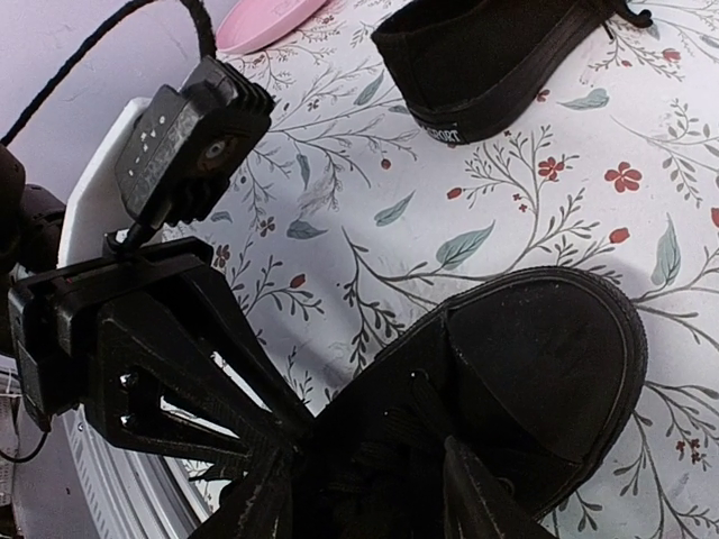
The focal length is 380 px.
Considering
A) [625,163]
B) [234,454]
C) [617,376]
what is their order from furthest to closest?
[625,163]
[234,454]
[617,376]

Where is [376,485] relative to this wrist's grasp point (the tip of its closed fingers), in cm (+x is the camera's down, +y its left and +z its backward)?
(1.6, -0.3, -1.3)

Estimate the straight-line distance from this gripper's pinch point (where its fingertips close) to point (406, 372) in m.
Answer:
0.04

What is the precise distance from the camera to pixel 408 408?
0.388 feet

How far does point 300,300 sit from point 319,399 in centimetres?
5.7

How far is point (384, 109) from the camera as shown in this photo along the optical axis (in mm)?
232

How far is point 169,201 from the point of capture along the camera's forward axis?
10.7 cm

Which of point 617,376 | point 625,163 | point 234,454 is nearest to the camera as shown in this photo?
point 617,376

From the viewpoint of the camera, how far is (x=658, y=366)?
0.11 meters

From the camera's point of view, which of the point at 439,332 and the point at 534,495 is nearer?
the point at 534,495

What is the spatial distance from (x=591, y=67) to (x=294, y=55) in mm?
264

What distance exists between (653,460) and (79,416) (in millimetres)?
481

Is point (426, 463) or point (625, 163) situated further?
point (625, 163)

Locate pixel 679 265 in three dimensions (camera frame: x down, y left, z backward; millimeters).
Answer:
(-1, -129, -118)

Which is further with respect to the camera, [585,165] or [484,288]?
[585,165]

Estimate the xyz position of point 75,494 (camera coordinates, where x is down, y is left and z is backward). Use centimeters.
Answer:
(25.1, 31.5, -28.9)

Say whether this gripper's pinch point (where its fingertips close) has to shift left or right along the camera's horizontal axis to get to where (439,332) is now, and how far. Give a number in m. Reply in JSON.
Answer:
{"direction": "right", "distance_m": 0.025}

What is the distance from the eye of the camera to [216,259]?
26.9 centimetres

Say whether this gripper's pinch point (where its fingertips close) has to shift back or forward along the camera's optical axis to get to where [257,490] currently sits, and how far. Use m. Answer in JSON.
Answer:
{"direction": "back", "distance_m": 0.023}

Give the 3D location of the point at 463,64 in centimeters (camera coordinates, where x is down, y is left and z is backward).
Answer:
(-9.2, -4.6, -15.3)

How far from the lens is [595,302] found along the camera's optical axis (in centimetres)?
10.0

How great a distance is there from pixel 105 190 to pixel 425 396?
0.13 metres

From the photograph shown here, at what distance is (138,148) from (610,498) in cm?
20.0

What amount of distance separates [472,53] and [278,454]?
0.572 feet

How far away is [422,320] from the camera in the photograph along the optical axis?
0.458 feet

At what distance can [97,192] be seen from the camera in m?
0.11

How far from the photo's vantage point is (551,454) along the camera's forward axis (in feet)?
0.30
